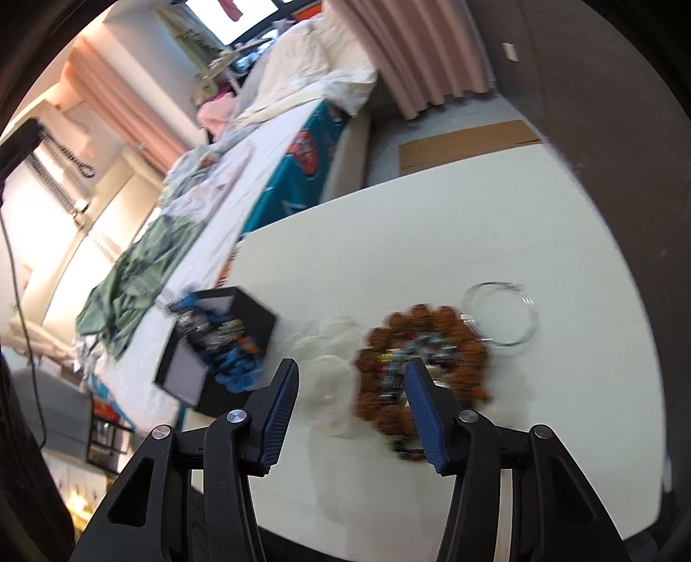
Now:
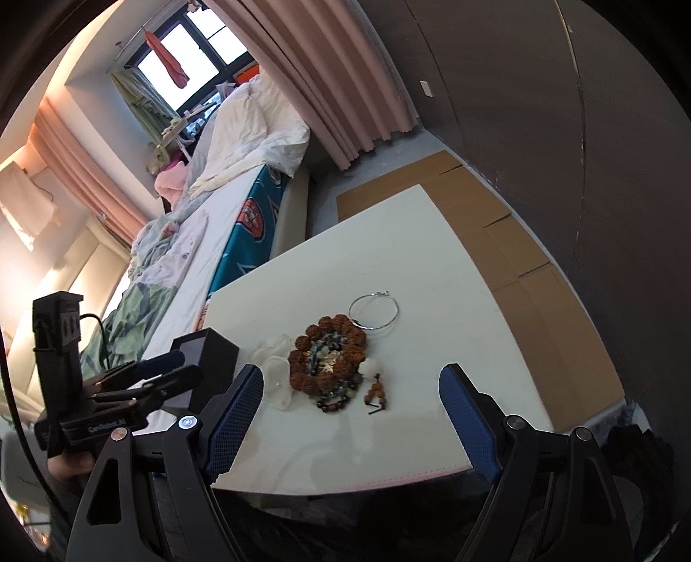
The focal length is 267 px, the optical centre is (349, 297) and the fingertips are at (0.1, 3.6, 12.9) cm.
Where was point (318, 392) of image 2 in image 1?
[401, 432]
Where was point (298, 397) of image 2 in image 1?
[361, 426]
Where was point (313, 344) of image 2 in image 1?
[396, 345]
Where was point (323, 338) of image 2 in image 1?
[414, 341]
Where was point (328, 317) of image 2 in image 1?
[426, 307]
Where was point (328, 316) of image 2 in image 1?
[424, 305]
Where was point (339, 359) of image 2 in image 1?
[446, 387]
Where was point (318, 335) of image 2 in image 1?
[407, 332]
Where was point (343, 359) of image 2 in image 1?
[456, 391]
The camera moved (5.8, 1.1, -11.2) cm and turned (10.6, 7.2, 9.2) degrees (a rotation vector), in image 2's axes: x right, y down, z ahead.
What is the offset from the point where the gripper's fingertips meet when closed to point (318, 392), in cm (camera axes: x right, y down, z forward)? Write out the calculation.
Same point in image 1: (401, 432)
Lens distortion: noticeable, but triangulation still works here
Without the rotation = (401, 432) rotated by (-10.6, -7.2, -9.2) degrees = (398, 488)
Shift in y = 488 - 392 = 96 px
Pixels from centre = 488 - 297 = 191 px
Depth = (focal length · move down - pixels from centre · move ahead) / shift = (267 · 1.1 - 191 · (-11.2)) / 96 = (293.7 - (-2139.2)) / 96 = 2432.9 / 96 = 25.3 cm
Right of the camera ≈ -3.0 cm
Down from the camera ≈ 9.5 cm
From the fingertips = (right, down, depth) - fingertips = (-3.0, 9.5, 25.3) - (0.1, 3.6, 12.9) = (-3.1, 5.9, 12.4) cm
Between the fingers? no
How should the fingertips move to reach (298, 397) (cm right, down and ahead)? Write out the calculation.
Same point in image 1: (361, 426)
Lens distortion: small
Without the rotation = (361, 426) rotated by (-10.6, -7.2, -9.2) degrees = (354, 492)
Shift in y = 492 - 397 = 95 px
Pixels from centre = 492 - 297 = 195 px
Depth = (focal length · move down - pixels from centre · move ahead) / shift = (267 · 1.1 - 195 · (-11.2)) / 95 = (293.7 - (-2184)) / 95 = 2477.7 / 95 = 26.1 cm
Right of the camera ≈ -5.2 cm
Down from the camera ≈ 10.4 cm
From the fingertips = (right, down, depth) - fingertips = (-5.2, 10.4, 26.1) - (0.1, 3.6, 12.9) = (-5.3, 6.8, 13.2) cm
Between the fingers? no
